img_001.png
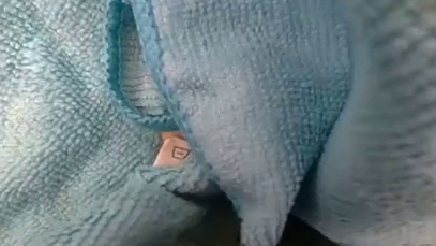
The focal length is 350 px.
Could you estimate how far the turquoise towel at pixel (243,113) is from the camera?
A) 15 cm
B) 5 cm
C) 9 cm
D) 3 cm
C)
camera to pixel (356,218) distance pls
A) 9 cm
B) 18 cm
A)
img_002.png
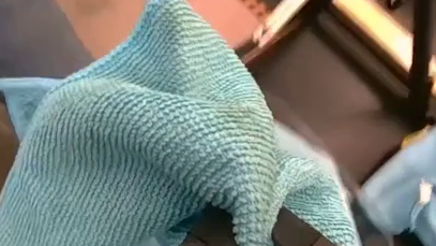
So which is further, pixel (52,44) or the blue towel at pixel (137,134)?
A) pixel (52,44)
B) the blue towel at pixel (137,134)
A)
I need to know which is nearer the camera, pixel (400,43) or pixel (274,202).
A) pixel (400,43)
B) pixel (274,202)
B)
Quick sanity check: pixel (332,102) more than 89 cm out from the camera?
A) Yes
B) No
B)
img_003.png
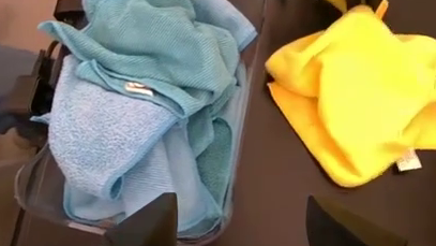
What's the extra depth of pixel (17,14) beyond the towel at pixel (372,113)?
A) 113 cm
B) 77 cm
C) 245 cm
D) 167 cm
A)
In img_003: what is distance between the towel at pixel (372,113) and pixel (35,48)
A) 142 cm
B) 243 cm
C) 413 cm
A)
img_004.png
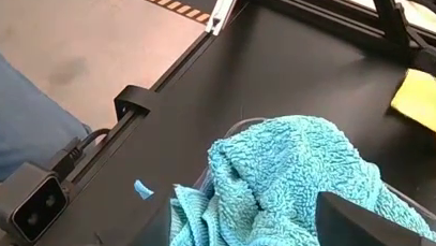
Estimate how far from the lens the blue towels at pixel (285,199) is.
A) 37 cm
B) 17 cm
B)
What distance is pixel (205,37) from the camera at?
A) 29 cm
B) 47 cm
B)
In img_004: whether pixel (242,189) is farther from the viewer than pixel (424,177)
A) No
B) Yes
A)
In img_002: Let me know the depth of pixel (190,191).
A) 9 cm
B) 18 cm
A)
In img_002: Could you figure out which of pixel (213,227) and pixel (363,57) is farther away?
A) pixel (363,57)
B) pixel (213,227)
A)
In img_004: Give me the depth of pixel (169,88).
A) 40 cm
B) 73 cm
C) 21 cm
A)
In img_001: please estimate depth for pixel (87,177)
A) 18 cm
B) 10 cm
B)
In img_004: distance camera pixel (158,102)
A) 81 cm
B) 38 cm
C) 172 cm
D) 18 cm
B)
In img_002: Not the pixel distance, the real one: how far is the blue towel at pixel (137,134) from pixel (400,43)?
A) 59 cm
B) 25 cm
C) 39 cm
A)
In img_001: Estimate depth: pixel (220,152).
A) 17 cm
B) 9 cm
B)
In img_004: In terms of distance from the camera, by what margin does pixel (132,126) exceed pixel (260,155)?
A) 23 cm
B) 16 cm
B)
